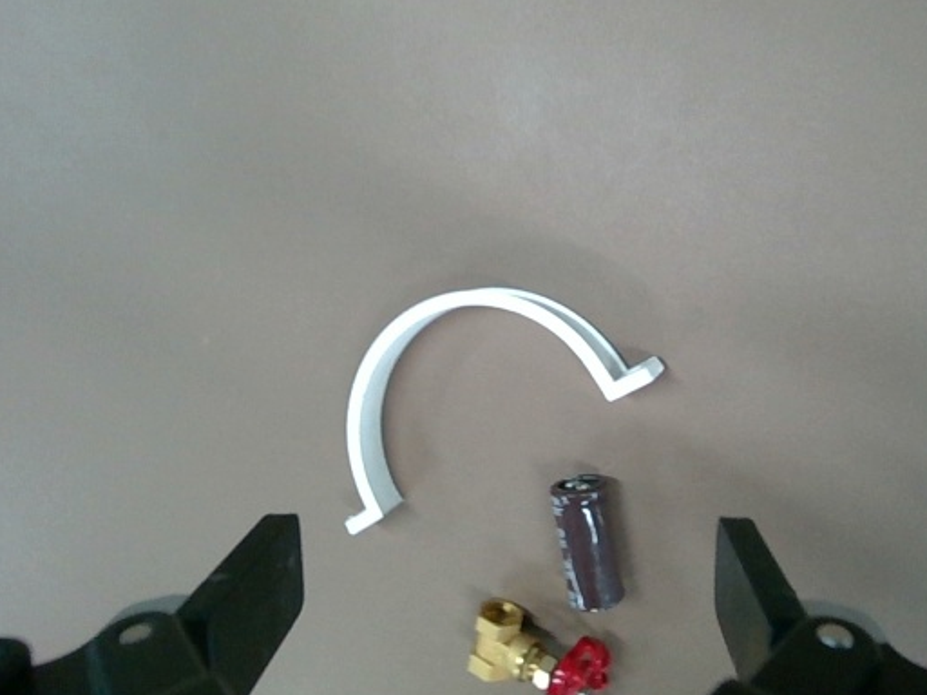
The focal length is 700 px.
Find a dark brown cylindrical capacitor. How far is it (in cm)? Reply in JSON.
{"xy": [580, 498], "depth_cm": 34.9}
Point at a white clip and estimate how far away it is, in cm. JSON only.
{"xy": [616, 380], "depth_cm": 33.9}
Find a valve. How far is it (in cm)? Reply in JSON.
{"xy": [507, 654], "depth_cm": 36.8}
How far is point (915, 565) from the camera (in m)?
0.327
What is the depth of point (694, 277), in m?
0.348
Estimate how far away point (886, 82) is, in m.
0.315
